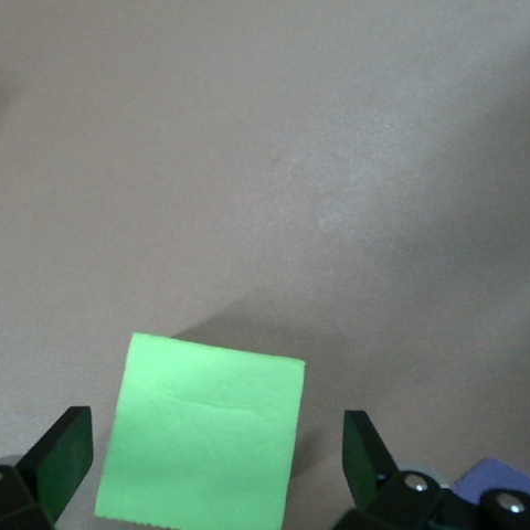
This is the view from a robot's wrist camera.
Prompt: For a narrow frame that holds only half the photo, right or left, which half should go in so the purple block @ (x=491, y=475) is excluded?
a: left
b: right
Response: a

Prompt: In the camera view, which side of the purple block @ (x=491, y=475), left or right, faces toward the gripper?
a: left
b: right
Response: a

